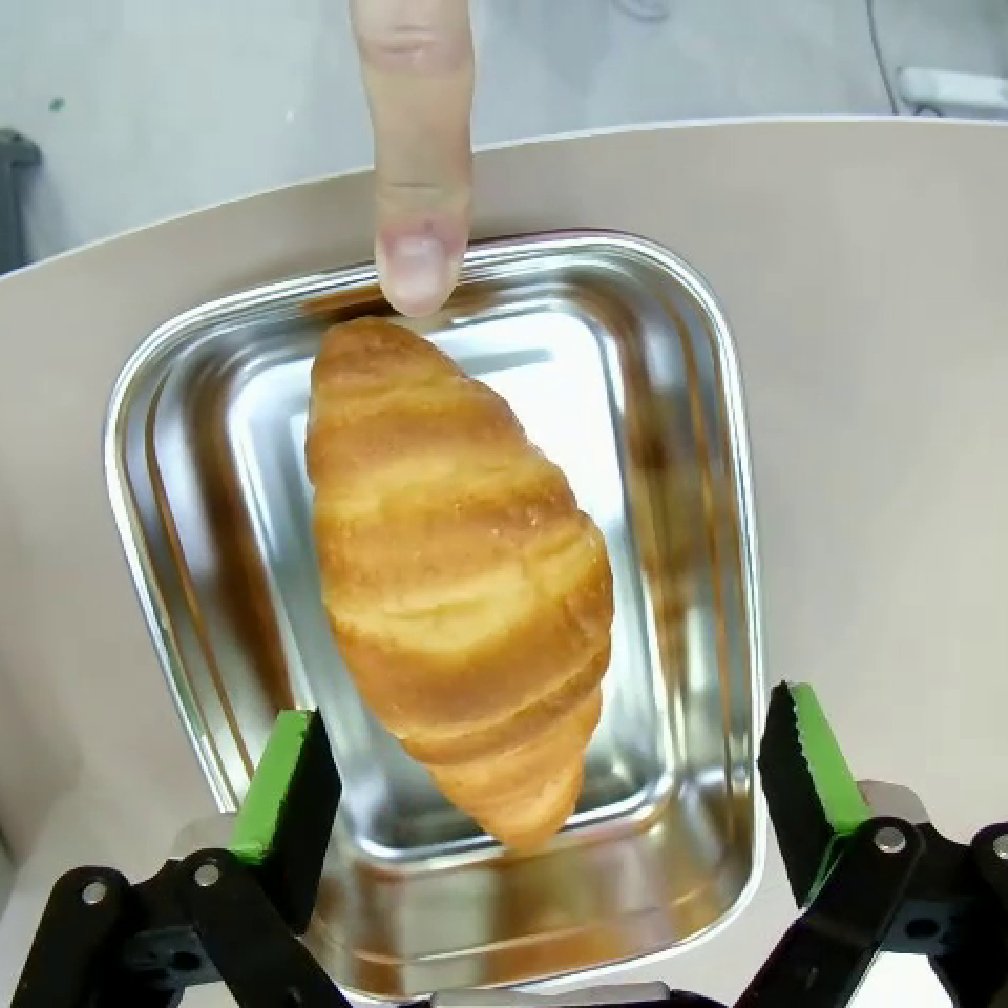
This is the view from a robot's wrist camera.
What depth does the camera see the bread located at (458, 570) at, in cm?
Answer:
Depth: 16 centimetres.
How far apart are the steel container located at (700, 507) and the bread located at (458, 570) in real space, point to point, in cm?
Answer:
6 centimetres or so.
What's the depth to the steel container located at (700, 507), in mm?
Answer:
Roughly 170 millimetres from the viewpoint.
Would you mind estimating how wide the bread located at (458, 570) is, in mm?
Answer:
I'd say 65 millimetres.
